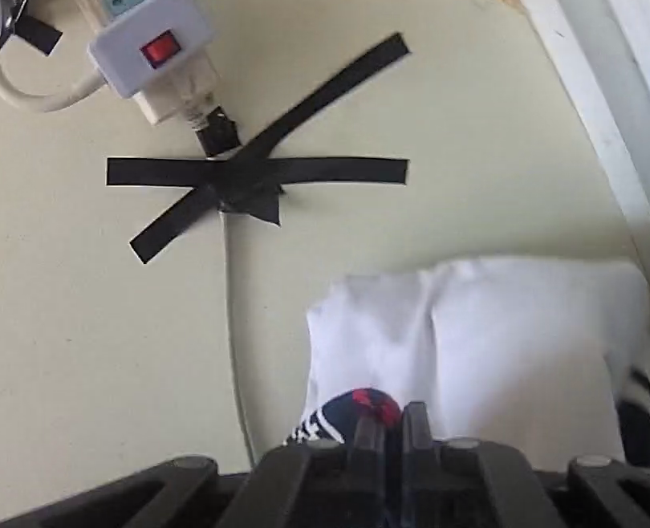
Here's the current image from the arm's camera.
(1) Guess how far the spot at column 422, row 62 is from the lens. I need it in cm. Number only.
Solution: 36.0
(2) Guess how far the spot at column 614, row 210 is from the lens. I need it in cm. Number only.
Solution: 38.8
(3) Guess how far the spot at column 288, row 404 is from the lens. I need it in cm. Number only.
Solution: 38.0
